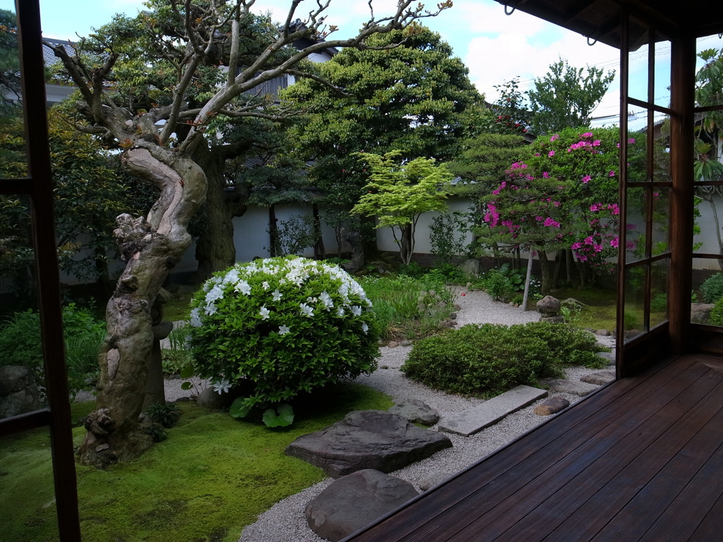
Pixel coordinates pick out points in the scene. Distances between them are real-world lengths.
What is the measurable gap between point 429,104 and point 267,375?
793 cm

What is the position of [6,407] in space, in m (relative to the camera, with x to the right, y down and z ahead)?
(-0.71, 0.27, 1.15)

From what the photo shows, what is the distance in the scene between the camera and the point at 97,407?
297 centimetres

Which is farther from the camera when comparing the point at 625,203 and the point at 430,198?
the point at 430,198

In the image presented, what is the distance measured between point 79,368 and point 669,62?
4824mm

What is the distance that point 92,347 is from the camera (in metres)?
4.74

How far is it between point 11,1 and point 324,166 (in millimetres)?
9933

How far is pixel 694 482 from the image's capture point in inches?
86.1

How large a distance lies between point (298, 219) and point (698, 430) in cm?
936

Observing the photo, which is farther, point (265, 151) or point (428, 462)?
point (265, 151)

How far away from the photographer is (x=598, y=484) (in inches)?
86.3

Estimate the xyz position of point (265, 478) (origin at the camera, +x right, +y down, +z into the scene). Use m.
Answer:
(-0.48, 1.04, 2.87)

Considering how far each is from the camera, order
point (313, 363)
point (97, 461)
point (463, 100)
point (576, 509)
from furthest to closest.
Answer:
point (463, 100)
point (313, 363)
point (97, 461)
point (576, 509)

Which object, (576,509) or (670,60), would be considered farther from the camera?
(670,60)

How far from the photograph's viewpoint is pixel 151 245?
335cm

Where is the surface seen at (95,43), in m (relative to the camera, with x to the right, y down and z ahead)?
(-3.41, -2.92, 7.37)

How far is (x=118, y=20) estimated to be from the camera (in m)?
7.44

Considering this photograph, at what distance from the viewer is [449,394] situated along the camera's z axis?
420 cm

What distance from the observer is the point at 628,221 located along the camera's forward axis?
3557mm

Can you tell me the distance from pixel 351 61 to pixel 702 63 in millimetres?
7769

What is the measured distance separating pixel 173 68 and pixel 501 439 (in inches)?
268

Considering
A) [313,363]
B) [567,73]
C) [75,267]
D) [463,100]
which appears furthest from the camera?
[463,100]

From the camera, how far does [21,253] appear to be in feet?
3.84
